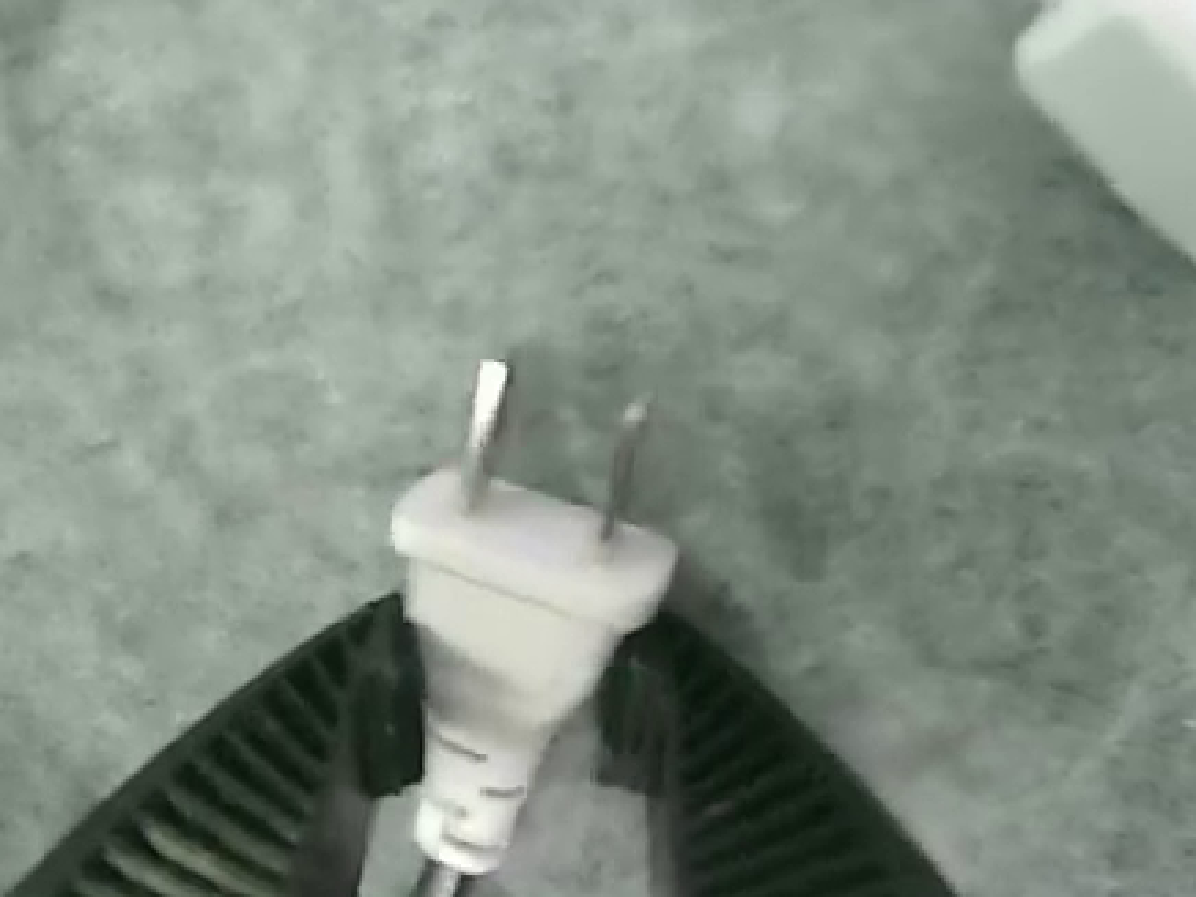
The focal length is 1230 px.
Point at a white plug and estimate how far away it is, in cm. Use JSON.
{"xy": [530, 582], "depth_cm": 10.6}
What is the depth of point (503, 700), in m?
0.12
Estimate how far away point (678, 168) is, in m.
0.11
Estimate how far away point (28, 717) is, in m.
0.13
